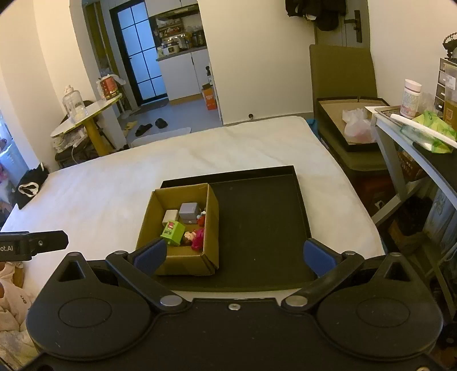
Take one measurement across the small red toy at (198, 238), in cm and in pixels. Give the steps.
True span ~ 5.1 cm
Endpoints: (196, 251), (200, 229)
Span in pixels = sqrt((200 - 196)**2 + (251 - 229)**2) = 22 px
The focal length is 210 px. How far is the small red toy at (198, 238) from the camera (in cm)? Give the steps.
Depth = focal length * true span / span in pixels = 210 * 5.1 / 22 = 48.7 cm
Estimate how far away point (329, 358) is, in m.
0.03
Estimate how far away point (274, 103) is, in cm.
179.0
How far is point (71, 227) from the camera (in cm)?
61.5
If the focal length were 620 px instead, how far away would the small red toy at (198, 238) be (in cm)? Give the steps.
Depth = focal length * true span / span in pixels = 620 * 5.1 / 22 = 143.7 cm
